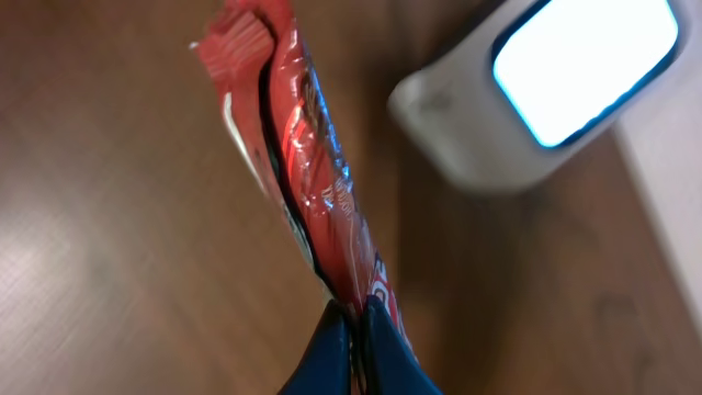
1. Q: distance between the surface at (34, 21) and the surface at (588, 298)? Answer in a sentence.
The actual distance between the surface at (34, 21) and the surface at (588, 298) is close to 421 mm.
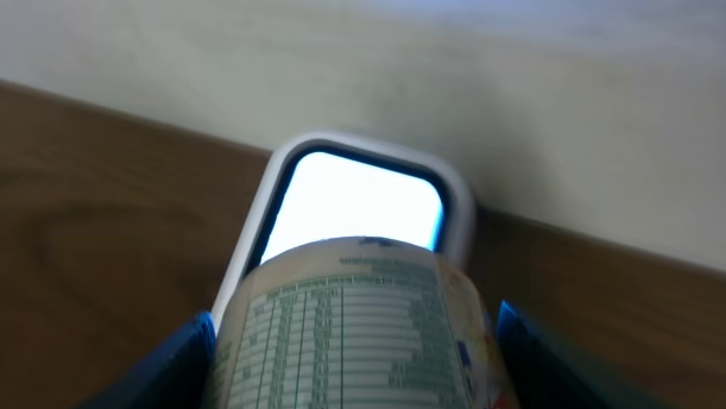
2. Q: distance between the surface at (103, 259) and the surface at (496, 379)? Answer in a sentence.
The actual distance between the surface at (103, 259) and the surface at (496, 379) is close to 234 mm.
